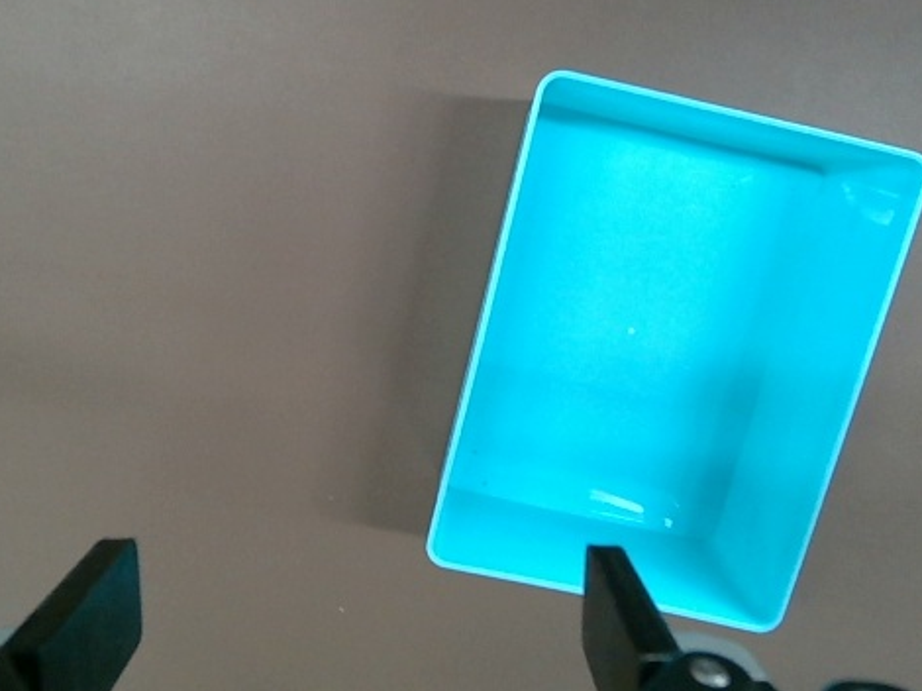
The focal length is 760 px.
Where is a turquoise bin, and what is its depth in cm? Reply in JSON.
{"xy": [669, 344], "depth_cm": 56.7}
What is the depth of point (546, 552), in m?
0.534
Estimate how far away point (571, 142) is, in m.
0.545
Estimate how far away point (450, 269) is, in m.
0.564
